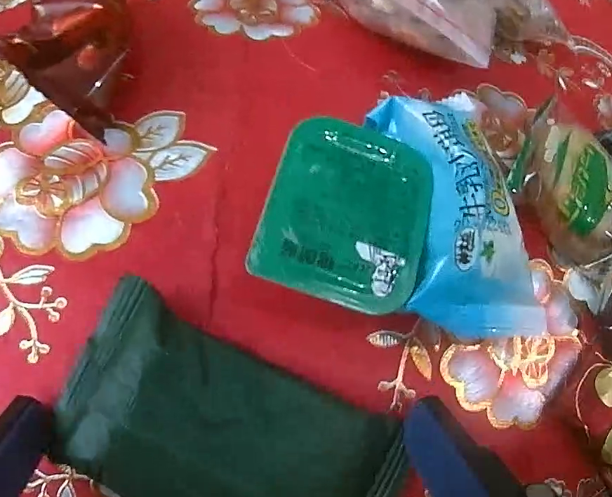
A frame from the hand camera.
The estimated depth of the surface at (466,251) from the camera is 11 centimetres.
A straight line from the surface at (130,359) to the surface at (466,251) would be 9 centimetres long.
Checking the surface at (441,46) against the surface at (382,466), the farther from the camera turns out to be the surface at (441,46).
From the surface at (1,130) to the surface at (382,466) it is 17 centimetres.
